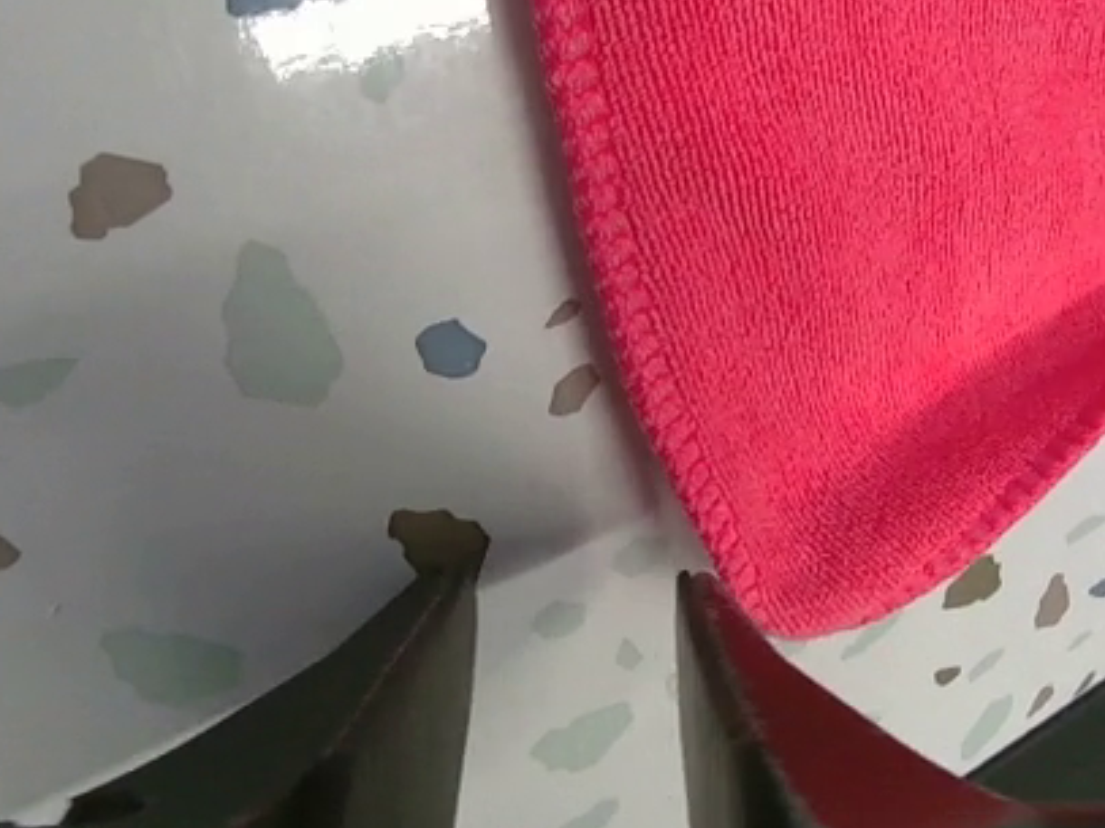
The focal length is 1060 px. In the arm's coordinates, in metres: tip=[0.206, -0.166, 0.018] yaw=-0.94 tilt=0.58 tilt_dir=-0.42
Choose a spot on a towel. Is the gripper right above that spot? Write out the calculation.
Towel: at (965, 63)
Spot straight below the gripper: (535, 541)
Error right in the image ≈ 0.067 m
Error up in the image ≈ 0.063 m
Image right, in the arm's axes = (cos(yaw), sin(yaw)) = (cos(-0.94), sin(-0.94)) = (0.590, -0.808)
Image up, in the arm's axes = (-sin(yaw), cos(yaw)) = (0.808, 0.590)
Move = error right * image right + error up * image up = 0.067 * (0.590, -0.808) + 0.063 * (0.808, 0.590) = (0.090, -0.017) m
Goal = tip + move = (0.206, -0.166) + (0.090, -0.017) = (0.296, -0.183) m
Length of the move = sqrt(0.090^2 + (-0.017)^2) = 0.092 m
Lined up (within 0.02 m)? 0.092 >= 0.02, so no
